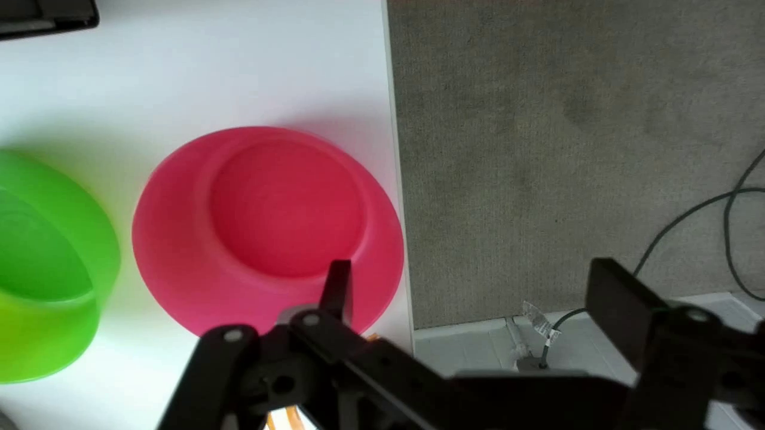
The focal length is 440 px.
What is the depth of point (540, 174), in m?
1.026
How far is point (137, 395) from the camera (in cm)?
29.0
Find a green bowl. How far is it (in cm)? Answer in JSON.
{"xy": [51, 268], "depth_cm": 24.7}
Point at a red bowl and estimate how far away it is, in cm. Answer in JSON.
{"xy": [269, 215], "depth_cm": 23.6}
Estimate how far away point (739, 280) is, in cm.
118.7
